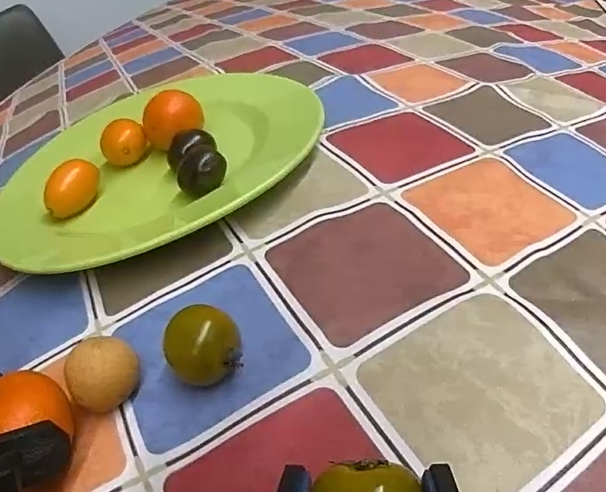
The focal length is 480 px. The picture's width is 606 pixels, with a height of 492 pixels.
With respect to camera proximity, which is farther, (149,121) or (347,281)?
(149,121)

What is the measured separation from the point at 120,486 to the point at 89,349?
4.8cm

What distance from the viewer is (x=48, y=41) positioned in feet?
3.457

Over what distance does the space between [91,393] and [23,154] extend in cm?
33.5

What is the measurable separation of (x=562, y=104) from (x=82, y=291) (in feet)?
1.109

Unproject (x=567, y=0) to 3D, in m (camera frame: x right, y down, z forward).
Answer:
(0.428, -0.458, 0.670)

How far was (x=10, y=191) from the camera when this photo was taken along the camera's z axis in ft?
0.937

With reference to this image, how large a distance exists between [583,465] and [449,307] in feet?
0.258

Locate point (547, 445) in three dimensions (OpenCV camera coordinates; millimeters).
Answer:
(77, 61, 128)

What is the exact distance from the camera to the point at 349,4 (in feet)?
2.033

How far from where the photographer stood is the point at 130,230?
231mm

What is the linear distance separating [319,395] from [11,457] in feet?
0.336

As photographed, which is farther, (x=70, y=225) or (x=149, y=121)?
(x=149, y=121)

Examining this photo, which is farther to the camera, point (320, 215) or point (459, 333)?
point (320, 215)

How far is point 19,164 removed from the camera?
0.372 meters

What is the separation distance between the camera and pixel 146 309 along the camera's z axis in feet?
0.658

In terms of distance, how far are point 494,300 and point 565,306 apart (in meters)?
0.030

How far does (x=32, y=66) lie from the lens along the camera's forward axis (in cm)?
101.8

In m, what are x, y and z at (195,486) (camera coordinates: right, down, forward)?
(-0.036, 0.074, 0.135)

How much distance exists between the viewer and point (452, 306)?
178 mm

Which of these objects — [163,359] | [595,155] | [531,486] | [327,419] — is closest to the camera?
[531,486]

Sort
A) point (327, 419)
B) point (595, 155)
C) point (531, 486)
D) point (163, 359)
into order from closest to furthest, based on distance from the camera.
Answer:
point (531, 486) < point (327, 419) < point (163, 359) < point (595, 155)

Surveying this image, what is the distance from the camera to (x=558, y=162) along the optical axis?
9.91 inches
